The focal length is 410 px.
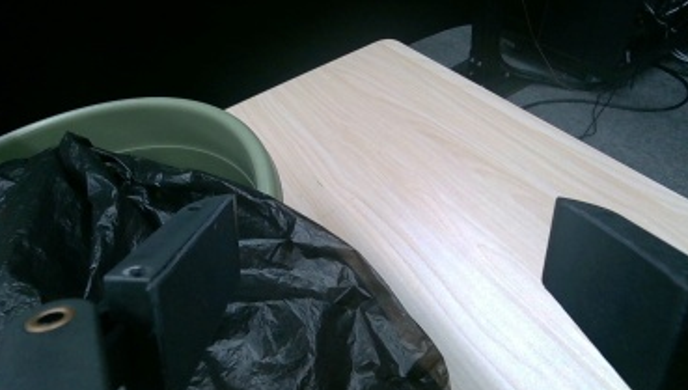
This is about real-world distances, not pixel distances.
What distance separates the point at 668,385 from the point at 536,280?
290mm

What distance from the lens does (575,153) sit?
42.2 cm

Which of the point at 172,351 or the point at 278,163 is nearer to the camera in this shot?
the point at 172,351

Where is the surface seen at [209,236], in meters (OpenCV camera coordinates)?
(-0.026, 0.008, 0.080)

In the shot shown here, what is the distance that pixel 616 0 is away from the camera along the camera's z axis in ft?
4.134

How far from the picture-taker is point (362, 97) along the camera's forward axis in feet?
1.812

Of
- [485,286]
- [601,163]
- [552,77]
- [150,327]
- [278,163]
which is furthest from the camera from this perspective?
[552,77]

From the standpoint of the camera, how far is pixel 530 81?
1577mm

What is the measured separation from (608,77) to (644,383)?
1.716 meters

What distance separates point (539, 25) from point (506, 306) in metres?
1.432

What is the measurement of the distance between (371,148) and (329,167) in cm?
5.6

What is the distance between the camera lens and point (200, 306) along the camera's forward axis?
0.076m

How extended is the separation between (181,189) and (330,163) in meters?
0.291

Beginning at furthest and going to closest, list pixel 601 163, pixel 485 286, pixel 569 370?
pixel 601 163
pixel 485 286
pixel 569 370

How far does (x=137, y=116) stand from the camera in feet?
0.796

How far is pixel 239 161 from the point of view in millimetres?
218

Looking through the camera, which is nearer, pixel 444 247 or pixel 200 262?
pixel 200 262

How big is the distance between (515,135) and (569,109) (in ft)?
4.039

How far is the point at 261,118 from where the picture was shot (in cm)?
55.5

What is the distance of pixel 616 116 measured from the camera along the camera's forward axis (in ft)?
4.626

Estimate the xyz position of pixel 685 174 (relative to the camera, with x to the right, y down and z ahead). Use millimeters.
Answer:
(1032, -62, 1195)

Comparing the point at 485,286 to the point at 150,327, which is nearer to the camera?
the point at 150,327

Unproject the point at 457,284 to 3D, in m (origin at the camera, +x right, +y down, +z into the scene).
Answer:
(0.097, 0.076, 0.344)
